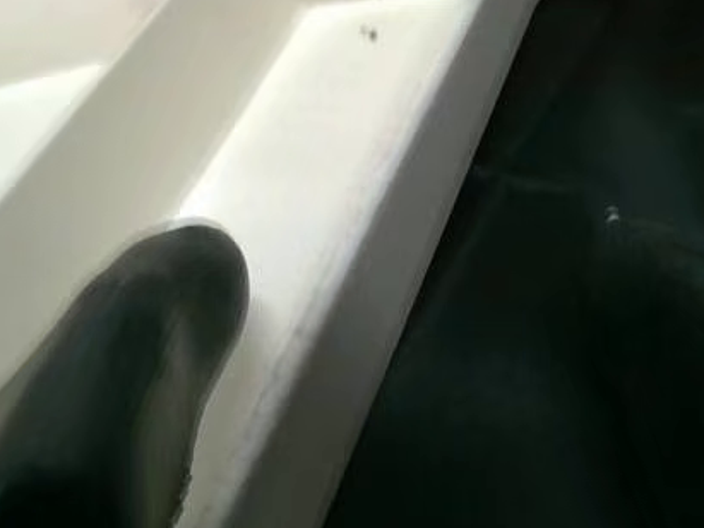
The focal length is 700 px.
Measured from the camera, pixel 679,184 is 12 centimetres away.
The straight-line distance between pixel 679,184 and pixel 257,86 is 9 centimetres.
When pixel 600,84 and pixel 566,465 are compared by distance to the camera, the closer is pixel 566,465.
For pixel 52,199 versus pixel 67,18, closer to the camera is pixel 52,199.
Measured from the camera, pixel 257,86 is 15 centimetres away.
